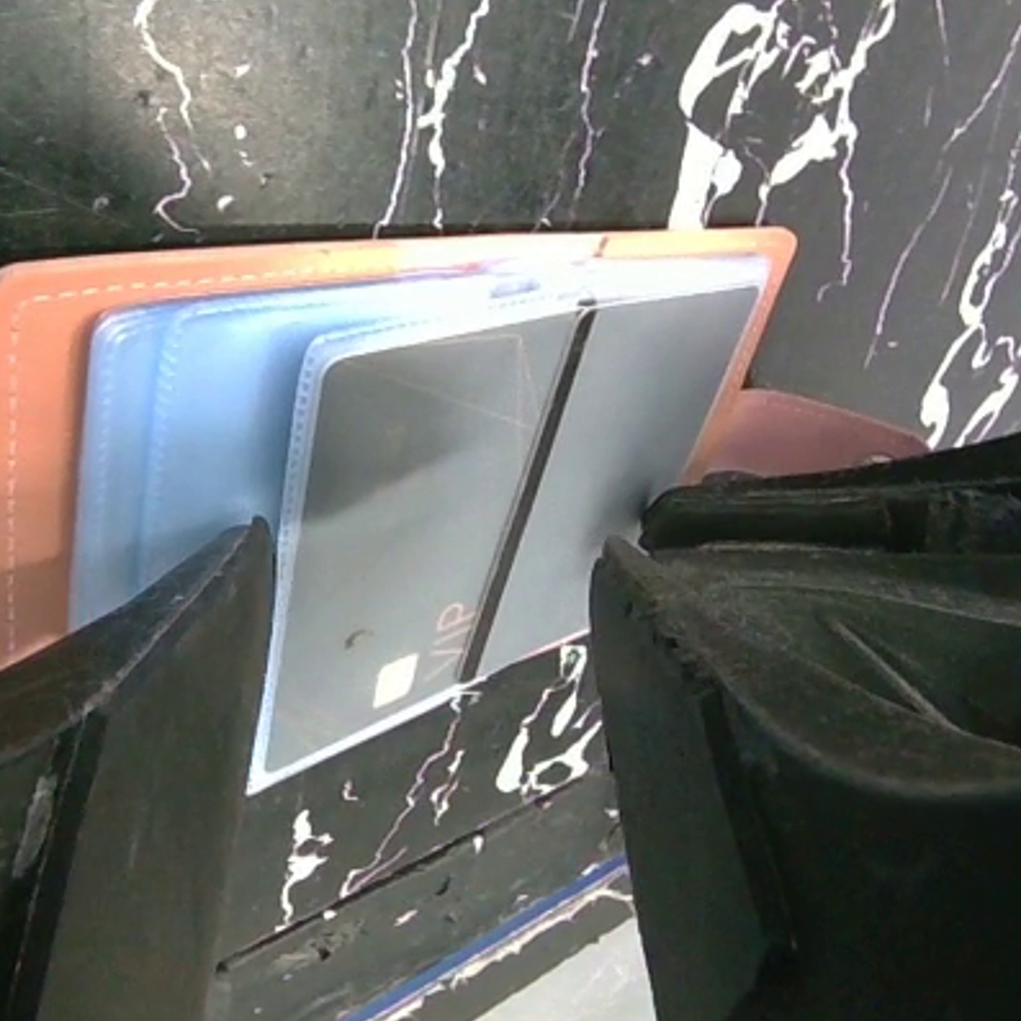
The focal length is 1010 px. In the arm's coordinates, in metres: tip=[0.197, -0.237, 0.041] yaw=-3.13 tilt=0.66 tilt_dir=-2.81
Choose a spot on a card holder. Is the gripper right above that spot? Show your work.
Card holder: pixel (420, 415)
Going straight down, the gripper lands at: (359, 483)
Offset right in the image ≈ 0.012 m
Offset up in the image ≈ 0.009 m
Image right, in the arm's axes = (cos(yaw), sin(yaw)) = (cos(-3.13), sin(-3.13)) = (-1.000, -0.012)
Image up, in the arm's axes = (-sin(yaw), cos(yaw)) = (0.012, -1.000)
Move = offset right × image right + offset up × image up = 0.012 × (-1.000, -0.012) + 0.009 × (0.012, -1.000) = (-0.012, -0.009) m
Target = tip + move = (0.197, -0.237) + (-0.012, -0.009) = (0.185, -0.246) m
Length of the move = √((-0.012)² + (-0.009)²) = 0.015 m
Lined up (within 0.02 m)? 0.015 < 0.02, so yes
